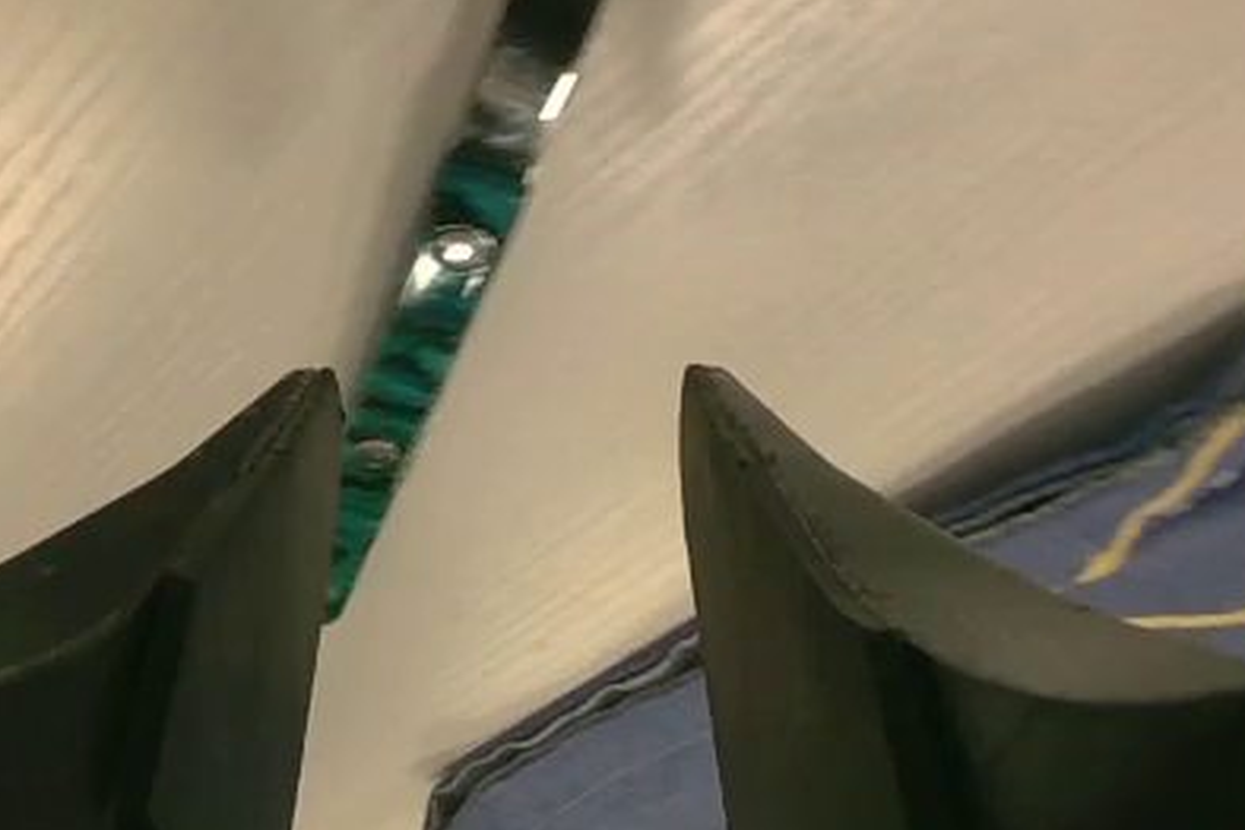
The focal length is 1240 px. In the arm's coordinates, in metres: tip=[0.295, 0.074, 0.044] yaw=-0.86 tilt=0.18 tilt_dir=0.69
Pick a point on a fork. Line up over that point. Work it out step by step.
Fork: pixel (454, 270)
Spot straight below the gripper: (506, 282)
Gap right in the image ≈ -0.007 m
Gap up in the image ≈ 0.003 m
Image right, in the arm's axes = (cos(yaw), sin(yaw)) = (cos(-0.86), sin(-0.86)) = (0.652, -0.758)
Image up, in the arm's axes = (-sin(yaw), cos(yaw)) = (0.758, 0.652)
Move = gap right × image right + gap up × image up = -0.007 × (0.652, -0.758) + 0.003 × (0.758, 0.652) = (-0.002, 0.007) m
Target = tip + move = (0.295, 0.074) + (-0.002, 0.007) = (0.293, 0.081) m
Length of the move = √((-0.002)² + 0.007²) = 0.007 m
Lined up before moving (within 0.02 m)? 0.007 < 0.02, so yes
